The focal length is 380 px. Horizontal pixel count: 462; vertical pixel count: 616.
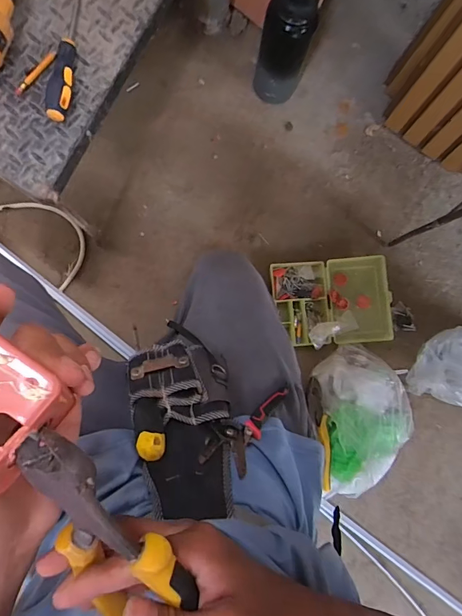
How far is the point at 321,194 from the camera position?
0.81m

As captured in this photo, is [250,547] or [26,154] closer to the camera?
[250,547]

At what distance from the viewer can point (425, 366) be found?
719 mm

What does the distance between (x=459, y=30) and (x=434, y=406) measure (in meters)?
0.68

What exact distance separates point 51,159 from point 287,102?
0.54 meters

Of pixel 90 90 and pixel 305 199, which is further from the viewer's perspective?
pixel 305 199

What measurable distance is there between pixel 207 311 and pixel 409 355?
0.46 m

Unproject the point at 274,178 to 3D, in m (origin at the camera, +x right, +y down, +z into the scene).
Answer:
(0.091, -0.275, 0.813)

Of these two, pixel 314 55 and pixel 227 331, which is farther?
pixel 314 55

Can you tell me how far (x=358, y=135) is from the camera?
2.777ft

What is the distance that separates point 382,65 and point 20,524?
107.6 cm

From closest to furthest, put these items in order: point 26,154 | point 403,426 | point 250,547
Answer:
point 250,547, point 26,154, point 403,426

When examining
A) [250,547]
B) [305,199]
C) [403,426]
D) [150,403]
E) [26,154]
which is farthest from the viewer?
[305,199]

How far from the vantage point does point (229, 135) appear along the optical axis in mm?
804

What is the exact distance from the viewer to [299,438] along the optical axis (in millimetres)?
495

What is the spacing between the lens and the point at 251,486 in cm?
42.5

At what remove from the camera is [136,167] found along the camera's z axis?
0.77 m

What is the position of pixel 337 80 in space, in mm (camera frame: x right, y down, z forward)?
(228, -487, 821)

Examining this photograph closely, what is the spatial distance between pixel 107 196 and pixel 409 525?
2.848 feet

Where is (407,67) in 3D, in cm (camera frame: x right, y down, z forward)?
(35.8, -48.8, 77.8)

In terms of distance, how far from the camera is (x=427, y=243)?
84.3 cm

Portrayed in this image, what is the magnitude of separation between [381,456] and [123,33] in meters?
0.79

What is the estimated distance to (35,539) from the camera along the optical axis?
8.73 inches
